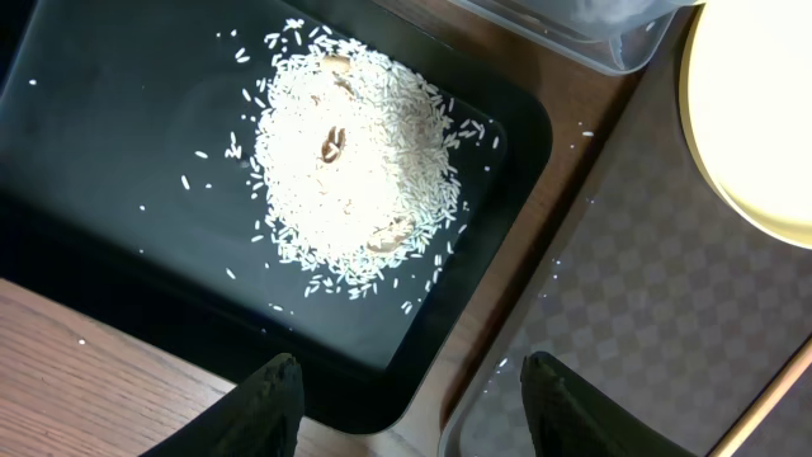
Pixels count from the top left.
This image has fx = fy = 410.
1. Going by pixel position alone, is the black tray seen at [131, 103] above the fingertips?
Yes.
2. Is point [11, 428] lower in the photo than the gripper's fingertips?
Yes.
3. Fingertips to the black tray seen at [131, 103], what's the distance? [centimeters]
~21.3 centimeters.
